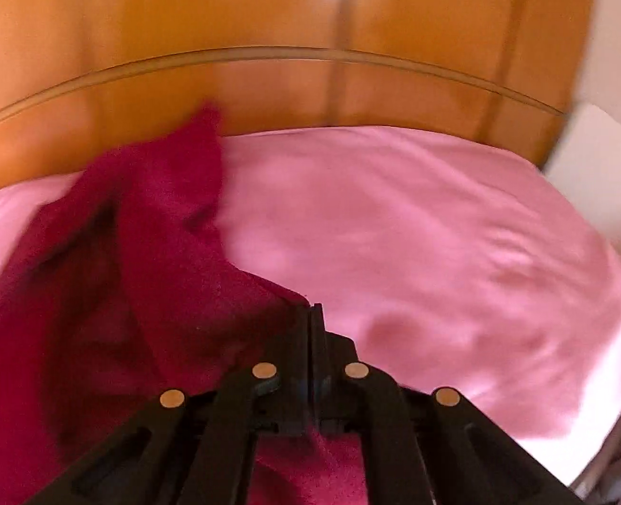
The camera is separated from pixel (436, 160) by 41.9 centimeters.
The camera is separated from pixel (164, 20) by 25.2 centimeters.
The camera is separated from pixel (269, 177) by 34.7 centimeters.
The camera is separated from pixel (387, 71) by 37.2 centimeters.
